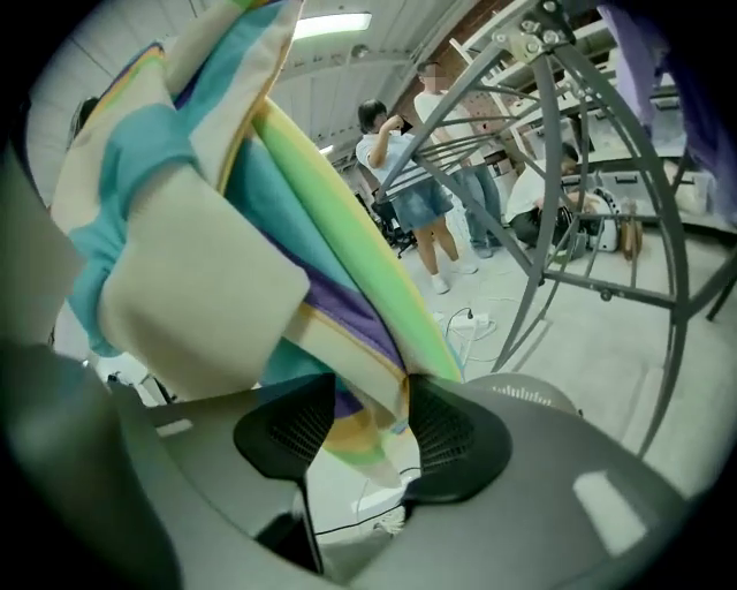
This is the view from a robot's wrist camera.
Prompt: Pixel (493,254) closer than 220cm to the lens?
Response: Yes.

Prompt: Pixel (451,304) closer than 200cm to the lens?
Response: Yes.

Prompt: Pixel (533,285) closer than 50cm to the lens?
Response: Yes.

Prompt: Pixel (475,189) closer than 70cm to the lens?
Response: No.

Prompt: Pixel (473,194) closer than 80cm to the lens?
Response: No.

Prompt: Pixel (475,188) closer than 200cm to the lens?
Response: Yes.

